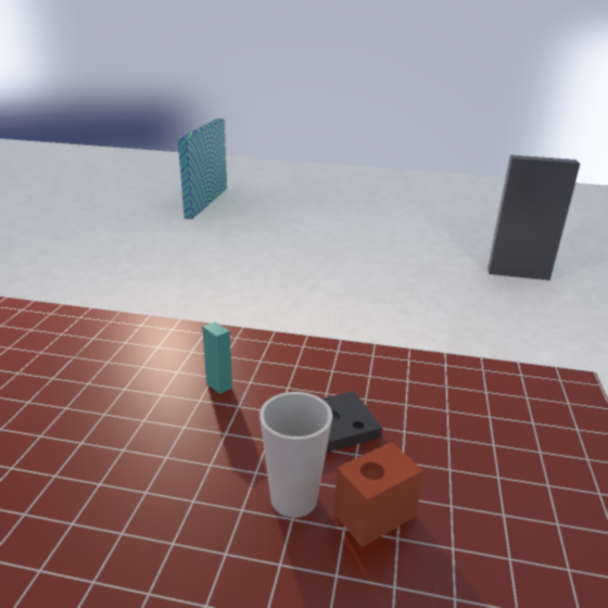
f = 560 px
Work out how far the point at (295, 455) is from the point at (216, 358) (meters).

0.225 m

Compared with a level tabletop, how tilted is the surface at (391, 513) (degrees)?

90°

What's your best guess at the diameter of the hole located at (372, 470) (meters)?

0.022 m

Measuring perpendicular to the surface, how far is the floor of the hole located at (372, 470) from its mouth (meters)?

0.009 m

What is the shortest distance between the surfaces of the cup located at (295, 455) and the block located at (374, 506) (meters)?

0.014 m

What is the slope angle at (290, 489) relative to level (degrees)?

85°

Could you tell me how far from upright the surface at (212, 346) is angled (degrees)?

0°

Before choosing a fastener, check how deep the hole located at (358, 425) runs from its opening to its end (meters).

0.007 m

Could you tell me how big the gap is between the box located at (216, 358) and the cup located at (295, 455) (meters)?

0.160 m

